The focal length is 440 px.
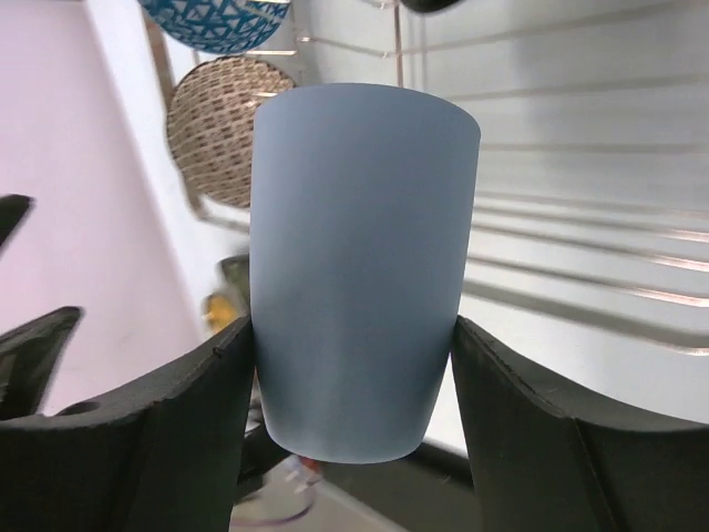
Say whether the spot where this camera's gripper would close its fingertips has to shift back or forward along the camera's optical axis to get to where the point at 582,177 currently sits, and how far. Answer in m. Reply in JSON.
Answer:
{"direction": "forward", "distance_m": 0.107}

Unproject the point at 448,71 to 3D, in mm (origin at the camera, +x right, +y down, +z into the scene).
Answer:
(60, -134, 291)

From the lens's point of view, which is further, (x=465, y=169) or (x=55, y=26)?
(x=55, y=26)

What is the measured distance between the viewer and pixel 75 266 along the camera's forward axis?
75.3 centimetres

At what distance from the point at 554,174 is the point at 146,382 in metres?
0.256

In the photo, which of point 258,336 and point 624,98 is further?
point 624,98

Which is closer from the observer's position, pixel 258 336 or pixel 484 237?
pixel 258 336

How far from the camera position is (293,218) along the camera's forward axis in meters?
0.110

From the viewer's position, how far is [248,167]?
382 mm

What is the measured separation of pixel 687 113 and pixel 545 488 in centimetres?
22.3

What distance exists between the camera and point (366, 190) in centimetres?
10.3

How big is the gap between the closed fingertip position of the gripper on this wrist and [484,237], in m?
0.196

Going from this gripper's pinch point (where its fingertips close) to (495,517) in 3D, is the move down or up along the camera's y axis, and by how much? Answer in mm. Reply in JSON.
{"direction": "down", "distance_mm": 38}

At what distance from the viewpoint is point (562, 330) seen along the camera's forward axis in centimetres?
29.9

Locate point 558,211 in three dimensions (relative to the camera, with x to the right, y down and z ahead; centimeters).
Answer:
(12.6, -3.7, 27.3)

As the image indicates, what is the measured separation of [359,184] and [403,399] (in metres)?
0.061

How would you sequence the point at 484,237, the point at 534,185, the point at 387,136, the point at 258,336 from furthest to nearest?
the point at 484,237 → the point at 534,185 → the point at 258,336 → the point at 387,136

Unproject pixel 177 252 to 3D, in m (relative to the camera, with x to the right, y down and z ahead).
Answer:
(-0.325, -0.030, 0.772)

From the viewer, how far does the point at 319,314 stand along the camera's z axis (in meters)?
0.112

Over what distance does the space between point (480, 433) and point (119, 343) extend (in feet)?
2.791

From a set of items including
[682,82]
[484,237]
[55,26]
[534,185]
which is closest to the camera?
[682,82]

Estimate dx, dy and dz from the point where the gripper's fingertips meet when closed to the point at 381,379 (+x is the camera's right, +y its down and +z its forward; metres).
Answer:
(0.007, 0.013, -0.032)

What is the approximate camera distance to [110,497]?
0.060 m

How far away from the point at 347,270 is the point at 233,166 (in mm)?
303

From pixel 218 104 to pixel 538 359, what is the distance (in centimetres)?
32.4

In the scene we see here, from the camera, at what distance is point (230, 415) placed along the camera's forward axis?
0.106 m

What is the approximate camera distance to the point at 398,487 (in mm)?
518
